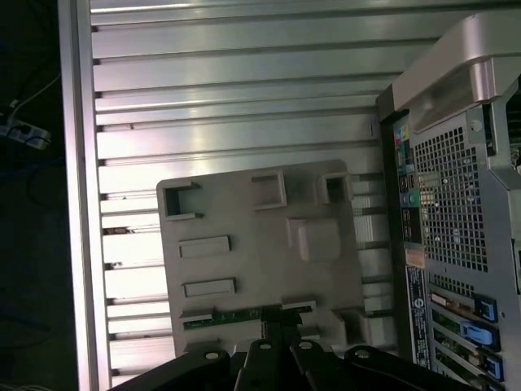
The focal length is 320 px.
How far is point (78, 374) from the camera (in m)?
0.36
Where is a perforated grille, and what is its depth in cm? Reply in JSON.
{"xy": [448, 164], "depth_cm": 26.8}
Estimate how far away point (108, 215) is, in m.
0.37
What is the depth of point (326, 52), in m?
0.38
